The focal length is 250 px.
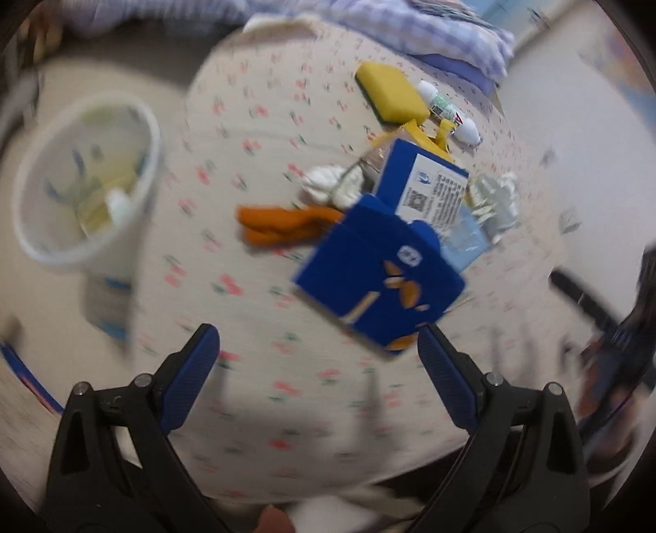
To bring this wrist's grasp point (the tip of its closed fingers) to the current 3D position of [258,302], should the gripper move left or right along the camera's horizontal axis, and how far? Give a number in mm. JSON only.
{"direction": "left", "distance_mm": 38}

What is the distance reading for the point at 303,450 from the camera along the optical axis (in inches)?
5.31

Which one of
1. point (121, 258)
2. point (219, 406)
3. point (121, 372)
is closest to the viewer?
point (219, 406)

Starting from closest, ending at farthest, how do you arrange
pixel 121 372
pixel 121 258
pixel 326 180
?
pixel 326 180 → pixel 121 258 → pixel 121 372

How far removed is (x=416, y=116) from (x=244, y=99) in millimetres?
180

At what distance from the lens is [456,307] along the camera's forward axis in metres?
0.209

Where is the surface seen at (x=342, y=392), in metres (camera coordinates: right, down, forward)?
(0.016, 0.091, 0.154)

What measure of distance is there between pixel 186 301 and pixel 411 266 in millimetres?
141

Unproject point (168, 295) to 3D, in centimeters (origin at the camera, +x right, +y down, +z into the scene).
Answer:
(-10.0, 2.5, 14.5)

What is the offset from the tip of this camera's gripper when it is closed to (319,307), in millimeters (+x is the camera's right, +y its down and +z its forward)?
(1, -2, 36)

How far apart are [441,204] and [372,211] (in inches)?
2.17

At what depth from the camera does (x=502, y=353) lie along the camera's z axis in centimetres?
21.8

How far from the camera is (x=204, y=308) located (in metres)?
0.148

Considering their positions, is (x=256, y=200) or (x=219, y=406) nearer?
(x=219, y=406)

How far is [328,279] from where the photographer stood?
15.0 cm

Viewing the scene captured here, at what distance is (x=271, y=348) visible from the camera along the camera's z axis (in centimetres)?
15.0

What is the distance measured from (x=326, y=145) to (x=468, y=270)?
0.185 m

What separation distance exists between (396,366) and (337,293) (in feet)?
0.262

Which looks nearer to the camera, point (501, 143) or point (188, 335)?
point (188, 335)

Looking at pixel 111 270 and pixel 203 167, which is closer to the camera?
pixel 203 167

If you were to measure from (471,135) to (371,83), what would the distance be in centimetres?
15.4

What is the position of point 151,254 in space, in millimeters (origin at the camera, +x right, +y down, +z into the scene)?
(-118, -3, 150)

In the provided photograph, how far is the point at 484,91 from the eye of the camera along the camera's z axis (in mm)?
356

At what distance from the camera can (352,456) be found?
5.58 inches

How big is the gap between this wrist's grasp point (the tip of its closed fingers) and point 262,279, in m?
0.051

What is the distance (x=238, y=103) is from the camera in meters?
0.198

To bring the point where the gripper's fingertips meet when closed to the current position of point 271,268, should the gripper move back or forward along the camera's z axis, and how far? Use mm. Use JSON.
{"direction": "forward", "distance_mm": 34}
